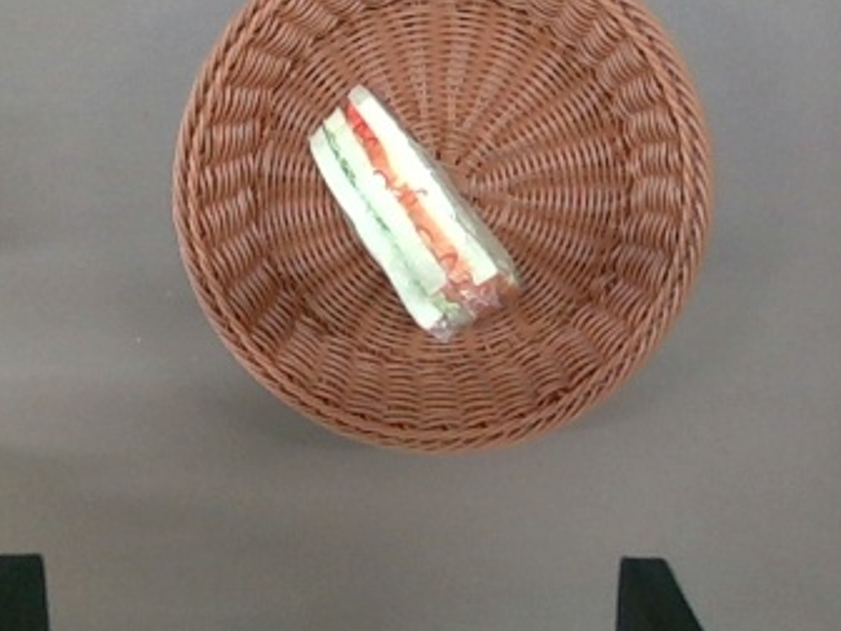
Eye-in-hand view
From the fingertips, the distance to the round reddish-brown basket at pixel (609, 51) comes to 42.2 cm.
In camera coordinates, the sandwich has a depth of 48.9 cm.
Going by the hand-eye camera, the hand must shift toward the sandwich up.
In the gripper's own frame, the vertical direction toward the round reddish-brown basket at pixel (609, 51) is up.
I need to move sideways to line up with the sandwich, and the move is 1.5 cm to the right.
